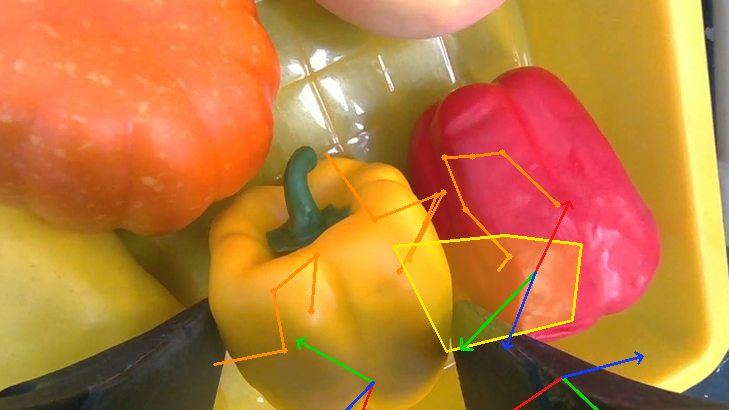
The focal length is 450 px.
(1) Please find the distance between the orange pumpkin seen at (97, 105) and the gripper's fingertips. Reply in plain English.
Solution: Roughly 8.9 cm.
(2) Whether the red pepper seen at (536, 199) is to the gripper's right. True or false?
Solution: True
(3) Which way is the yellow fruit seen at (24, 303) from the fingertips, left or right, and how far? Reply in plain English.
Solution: Probably 8.1 cm to the left.
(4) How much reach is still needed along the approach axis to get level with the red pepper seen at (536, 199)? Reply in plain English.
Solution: The red pepper seen at (536, 199): 1.3 cm.
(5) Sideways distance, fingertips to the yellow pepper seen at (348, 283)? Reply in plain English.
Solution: I'd say 0.3 cm to the right.
